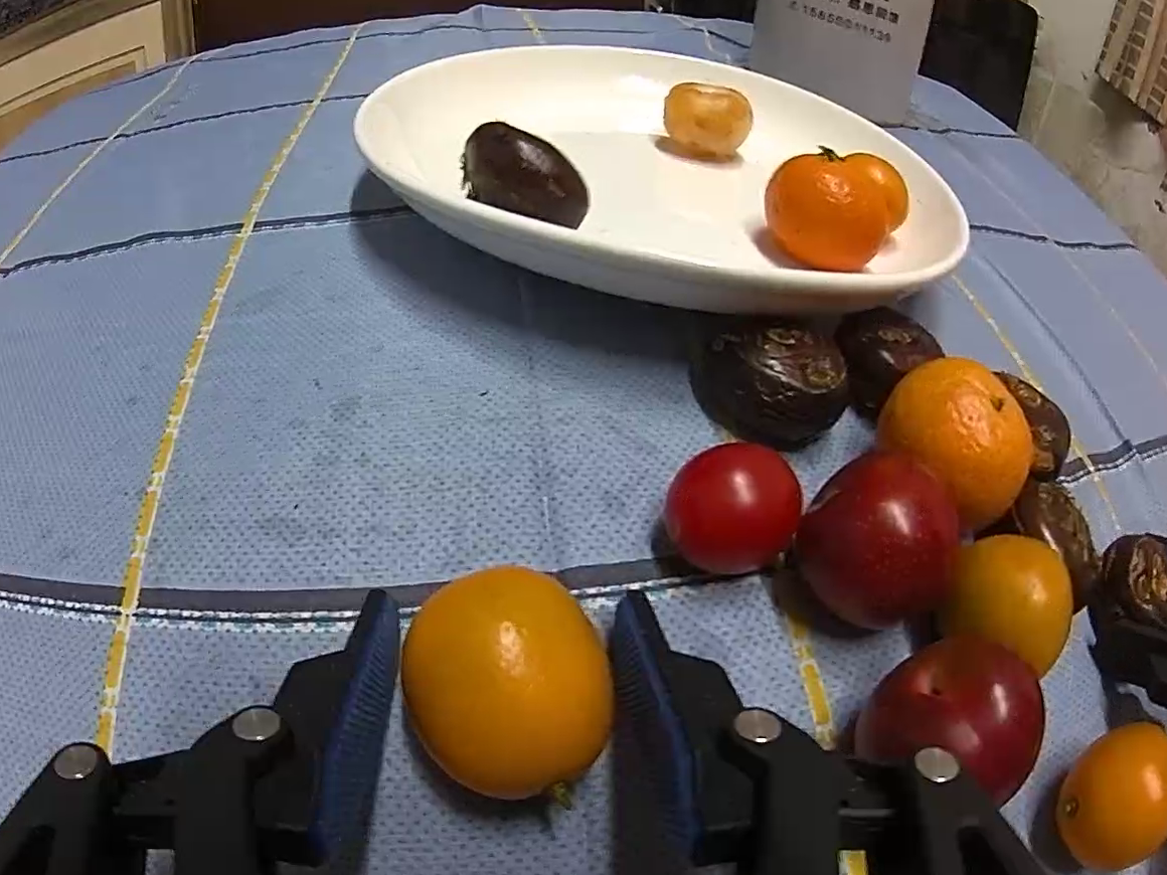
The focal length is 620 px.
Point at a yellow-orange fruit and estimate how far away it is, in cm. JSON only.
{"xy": [508, 684], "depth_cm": 9.2}
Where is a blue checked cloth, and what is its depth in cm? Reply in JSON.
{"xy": [111, 397], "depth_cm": 17.1}
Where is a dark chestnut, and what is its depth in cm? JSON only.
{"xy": [524, 174], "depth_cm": 16.5}
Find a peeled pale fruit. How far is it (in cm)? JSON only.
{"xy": [704, 120], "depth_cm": 23.7}
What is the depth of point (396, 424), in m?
0.163
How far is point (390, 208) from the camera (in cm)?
23.5
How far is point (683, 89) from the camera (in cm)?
23.9
